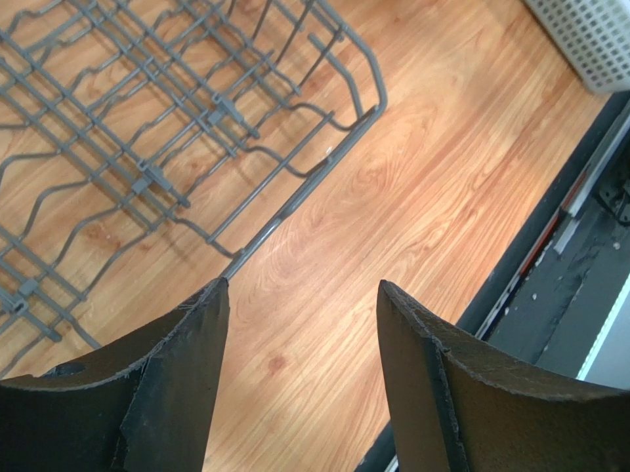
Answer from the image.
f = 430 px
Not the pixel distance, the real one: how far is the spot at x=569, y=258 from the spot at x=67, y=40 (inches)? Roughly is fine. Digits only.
22
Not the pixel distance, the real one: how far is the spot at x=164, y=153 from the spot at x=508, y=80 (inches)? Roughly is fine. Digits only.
16
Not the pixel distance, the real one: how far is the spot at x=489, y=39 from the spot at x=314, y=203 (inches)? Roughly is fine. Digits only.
12
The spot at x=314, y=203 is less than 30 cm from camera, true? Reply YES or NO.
NO
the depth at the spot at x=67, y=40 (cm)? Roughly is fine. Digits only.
32
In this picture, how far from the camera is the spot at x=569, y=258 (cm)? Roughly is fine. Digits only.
50
